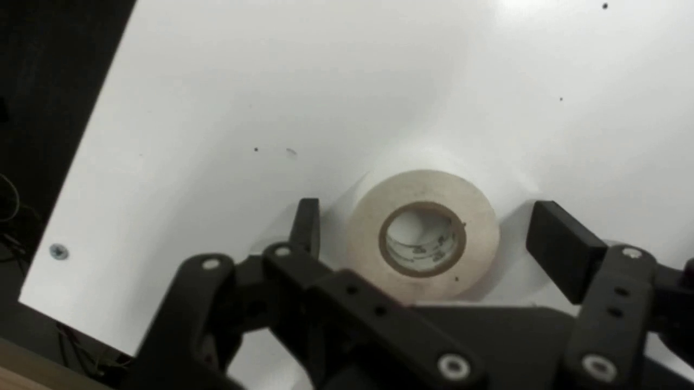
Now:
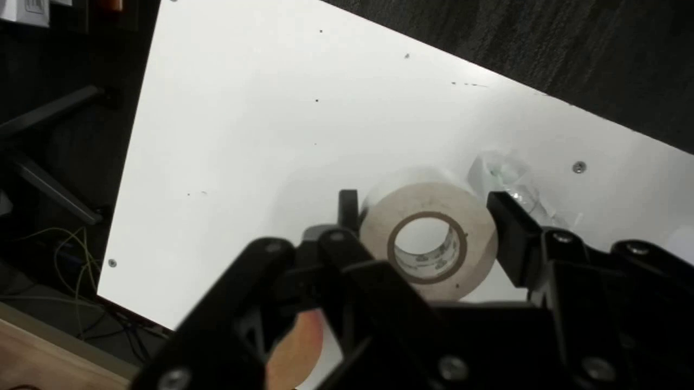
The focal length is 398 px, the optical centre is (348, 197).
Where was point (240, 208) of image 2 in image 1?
[356, 204]
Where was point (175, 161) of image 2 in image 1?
[237, 88]
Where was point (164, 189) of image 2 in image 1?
[198, 141]
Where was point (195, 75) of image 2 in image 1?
out of view
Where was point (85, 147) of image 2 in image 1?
out of view
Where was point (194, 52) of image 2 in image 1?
out of view
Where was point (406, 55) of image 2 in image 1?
out of view
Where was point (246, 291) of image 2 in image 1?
on the gripper
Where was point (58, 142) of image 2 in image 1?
out of view
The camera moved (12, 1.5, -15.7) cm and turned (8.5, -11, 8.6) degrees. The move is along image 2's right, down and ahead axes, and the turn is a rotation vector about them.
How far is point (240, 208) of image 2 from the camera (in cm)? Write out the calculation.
Same point in image 1: (356, 204)
Lens distortion: small
Without the rotation = (356, 204) rotated by (-8.5, 11, -8.6) degrees = (440, 257)
Parallax in x = 440 - 240 = 200 px
Pixels from centre = 440 - 348 = 92 px
Depth = (focal length × move right - pixels from centre × move ahead) / parallax = (398 × 12 - 92 × (-15.7)) / 200 = (4776 - (-1444.4)) / 200 = 6220.4 / 200 = 31.1 cm
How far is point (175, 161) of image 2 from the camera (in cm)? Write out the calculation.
Same point in image 1: (237, 88)
Lens distortion: small
Without the rotation = (237, 88) rotated by (-8.5, 11, -8.6) degrees = (308, 163)
Parallax in x = 308 - 175 = 133 px
Pixels from centre = 308 - 348 = -40 px
Depth = (focal length × move right - pixels from centre × move ahead) / parallax = (398 × 12 - (-40) × (-15.7)) / 133 = (4776 - 628) / 133 = 4148 / 133 = 31.2 cm
